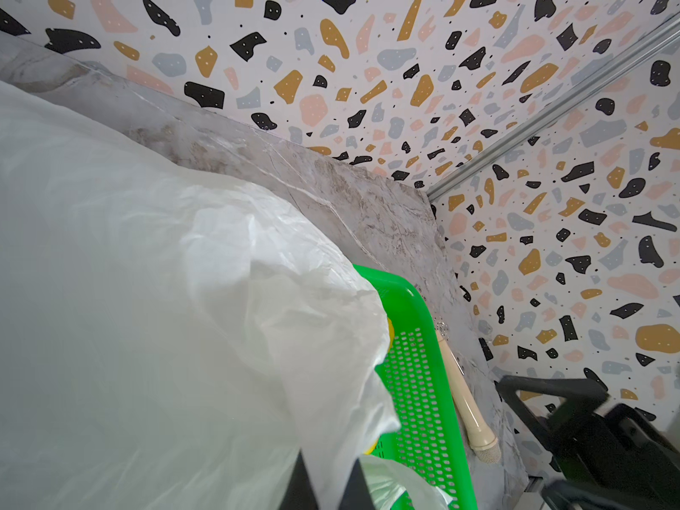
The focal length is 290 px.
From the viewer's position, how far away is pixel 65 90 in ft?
1.014

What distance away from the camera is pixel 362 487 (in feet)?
0.207

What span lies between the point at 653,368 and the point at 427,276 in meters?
0.463

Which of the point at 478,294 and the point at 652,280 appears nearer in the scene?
the point at 652,280

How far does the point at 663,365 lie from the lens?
57.2 centimetres

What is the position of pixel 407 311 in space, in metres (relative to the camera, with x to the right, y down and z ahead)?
(0.100, 0.081, 0.426)

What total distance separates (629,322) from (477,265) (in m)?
0.316

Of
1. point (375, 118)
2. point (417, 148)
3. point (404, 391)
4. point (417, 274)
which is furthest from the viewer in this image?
point (417, 148)

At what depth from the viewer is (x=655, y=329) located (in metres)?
0.583

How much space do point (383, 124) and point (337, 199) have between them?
0.598 ft

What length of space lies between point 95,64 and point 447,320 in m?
0.726

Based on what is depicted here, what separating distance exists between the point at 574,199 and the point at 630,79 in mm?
231

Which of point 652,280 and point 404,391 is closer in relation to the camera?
point 404,391

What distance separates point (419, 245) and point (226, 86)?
50.3cm

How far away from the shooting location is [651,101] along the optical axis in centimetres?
59.8

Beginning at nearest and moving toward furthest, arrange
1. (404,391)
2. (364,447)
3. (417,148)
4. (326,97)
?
(364,447)
(404,391)
(326,97)
(417,148)

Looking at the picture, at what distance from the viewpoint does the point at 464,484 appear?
319mm

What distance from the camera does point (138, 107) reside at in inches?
14.11

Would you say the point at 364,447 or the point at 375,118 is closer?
the point at 364,447

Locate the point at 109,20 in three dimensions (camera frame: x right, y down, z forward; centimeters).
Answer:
(-26.2, -24.9, 32.8)

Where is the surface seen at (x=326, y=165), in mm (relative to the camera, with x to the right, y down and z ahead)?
(-29, -163, 576)

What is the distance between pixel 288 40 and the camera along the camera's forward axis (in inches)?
15.98

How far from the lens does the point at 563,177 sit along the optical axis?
68.9 centimetres
